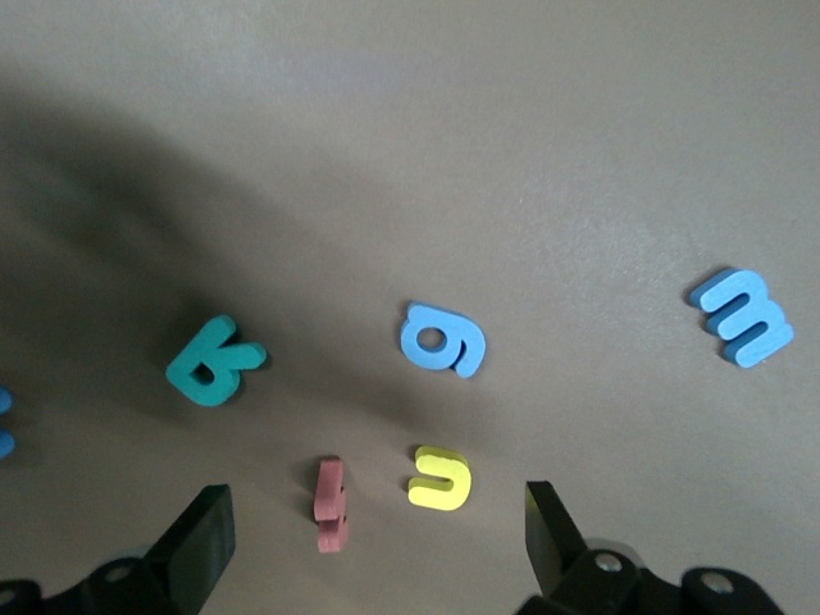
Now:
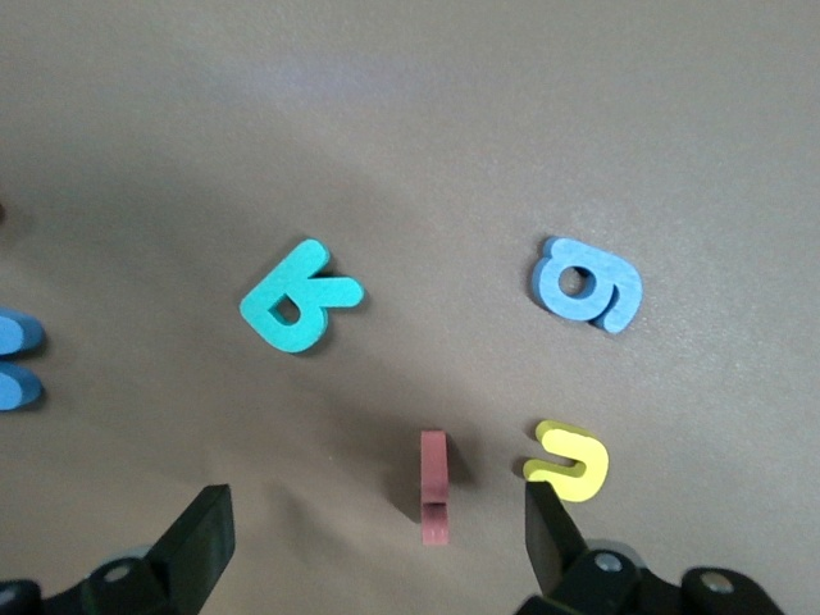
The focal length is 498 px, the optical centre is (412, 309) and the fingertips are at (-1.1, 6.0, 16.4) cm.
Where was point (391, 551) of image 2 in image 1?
[298, 558]
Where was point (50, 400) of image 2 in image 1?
[23, 452]
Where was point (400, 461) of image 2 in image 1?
[305, 486]
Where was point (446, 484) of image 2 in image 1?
[343, 502]
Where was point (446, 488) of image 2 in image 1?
[343, 506]
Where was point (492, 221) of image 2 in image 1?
[363, 291]
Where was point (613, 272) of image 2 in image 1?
[460, 330]
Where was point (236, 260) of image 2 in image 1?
[161, 335]
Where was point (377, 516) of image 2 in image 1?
[290, 530]
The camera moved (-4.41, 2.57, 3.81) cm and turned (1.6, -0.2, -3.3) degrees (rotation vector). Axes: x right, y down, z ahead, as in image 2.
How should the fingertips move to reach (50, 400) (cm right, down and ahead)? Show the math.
Match in image 1: (23, 452)
Lens distortion: small
Corrected for the turn = (23, 452) rotated by (-1.6, 0.2, 3.3) degrees = (15, 444)
Disparity in y = 444 - 400 = 44 px
Pixels from centre = 444 - 309 = 135 px
Depth = (focal length * move down - pixels from centre * move ahead) / disparity = (498 * 2.57 - 135 * 3.81) / 44 = (1279.86 - 514.35) / 44 = 765.51 / 44 = 17.4 cm
Right of the camera ≈ -12.8 cm
Down from the camera ≈ 3.2 cm
From the fingertips = (right, down, depth) - fingertips = (-12.8, 3.2, 17.4) - (-1.1, 6.0, 16.4) = (-11.7, -2.8, 1.0) cm
Between the fingers? no
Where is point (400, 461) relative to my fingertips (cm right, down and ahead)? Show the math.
Match in image 1: (305, 486)
Lens distortion: small
Corrected for the turn = (305, 486) rotated by (-1.6, 0.2, 3.3) degrees = (295, 495)
Disparity in x = 295 - 400 = -105 px
Pixels from centre = 295 - 412 = -117 px
Depth = (focal length * move right - pixels from centre * move ahead) / disparity = (498 * (-4.41) - (-117) * 3.81) / (-105) = (-2196.18 - (-445.77)) / (-105) = -1750.41 / (-105) = 16.7 cm
Right of the camera = (x - centre x) * depth / focal length = (400 - 412) * 16.7 / 498 = -0.4 cm
Down from the camera = (y - centre y) * depth / focal length = (461 - 309) * 16.7 / 498 = 5.1 cm
From the fingertips = (right, down, depth) - fingertips = (-0.4, 5.1, 16.7) - (-1.1, 6.0, 16.4) = (0.7, -0.9, 0.3) cm
Between the fingers? yes
